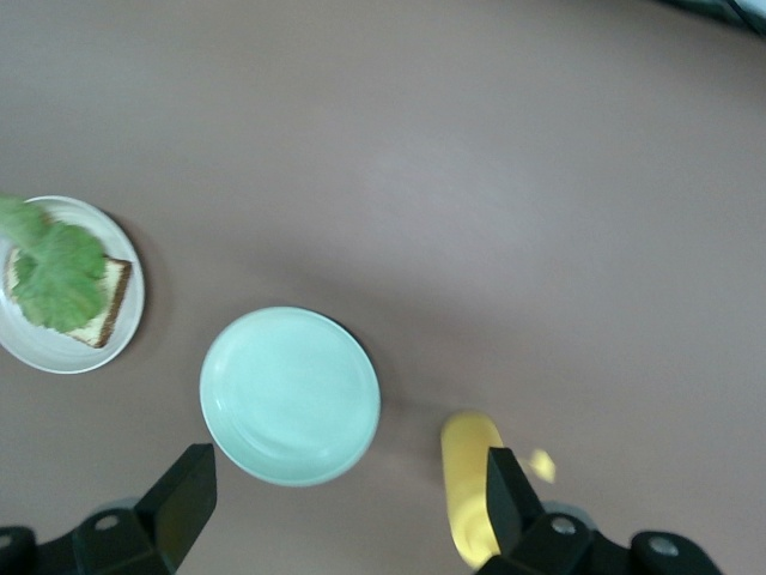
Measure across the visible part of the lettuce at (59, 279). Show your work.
Actual span ≈ 13.1 cm
Edges: (46, 214), (69, 329)
Span in pixels = √((69 − 46)² + (329 − 214)²) = 117 px
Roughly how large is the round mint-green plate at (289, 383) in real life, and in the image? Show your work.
Actual span ≈ 20.1 cm
Edges: (224, 330), (355, 461)
Span in pixels = √((355 − 224)² + (461 − 330)²) = 185 px
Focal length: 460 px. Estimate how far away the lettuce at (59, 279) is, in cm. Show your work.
Distance from the camera = focal length × actual span ÷ span in pixels = 460 × 13.1 ÷ 117 = 51.5 cm
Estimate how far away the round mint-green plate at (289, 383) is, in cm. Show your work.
Distance from the camera = focal length × actual span ÷ span in pixels = 460 × 20.1 ÷ 185 = 50.0 cm
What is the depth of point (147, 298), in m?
0.529
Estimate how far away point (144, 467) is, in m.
0.554
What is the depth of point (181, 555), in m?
0.125
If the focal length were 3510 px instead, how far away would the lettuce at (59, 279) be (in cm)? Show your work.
Distance from the camera = focal length × actual span ÷ span in pixels = 3510 × 13.1 ÷ 117 = 393.0 cm
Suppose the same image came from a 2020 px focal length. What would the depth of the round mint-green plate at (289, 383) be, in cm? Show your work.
Distance from the camera = focal length × actual span ÷ span in pixels = 2020 × 20.1 ÷ 185 = 219.5 cm
